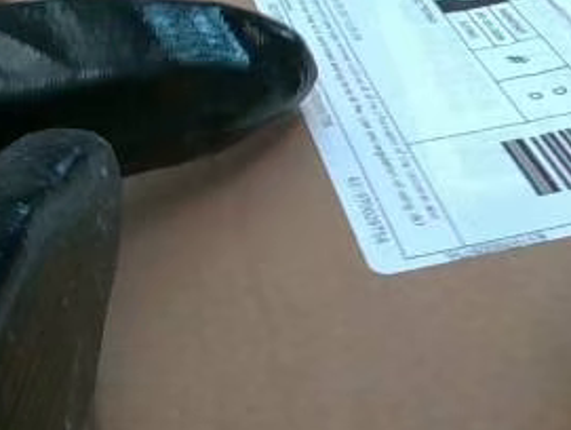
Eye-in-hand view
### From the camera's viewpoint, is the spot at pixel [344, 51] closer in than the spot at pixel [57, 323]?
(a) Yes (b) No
(b) No

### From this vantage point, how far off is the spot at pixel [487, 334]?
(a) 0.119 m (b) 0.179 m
(a) 0.119 m

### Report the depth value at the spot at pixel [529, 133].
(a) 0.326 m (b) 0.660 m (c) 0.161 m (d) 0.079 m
(c) 0.161 m

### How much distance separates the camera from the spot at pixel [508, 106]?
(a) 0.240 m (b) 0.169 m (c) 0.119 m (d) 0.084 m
(b) 0.169 m

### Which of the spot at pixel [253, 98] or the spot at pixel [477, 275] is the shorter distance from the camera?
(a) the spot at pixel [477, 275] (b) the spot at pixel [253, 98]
(a) the spot at pixel [477, 275]

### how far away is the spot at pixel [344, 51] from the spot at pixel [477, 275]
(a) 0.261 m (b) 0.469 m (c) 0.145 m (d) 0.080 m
(d) 0.080 m

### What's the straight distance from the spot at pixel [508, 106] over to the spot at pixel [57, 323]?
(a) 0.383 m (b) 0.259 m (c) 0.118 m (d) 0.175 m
(c) 0.118 m

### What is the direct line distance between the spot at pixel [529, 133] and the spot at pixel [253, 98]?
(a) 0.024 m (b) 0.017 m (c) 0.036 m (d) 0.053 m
(d) 0.053 m

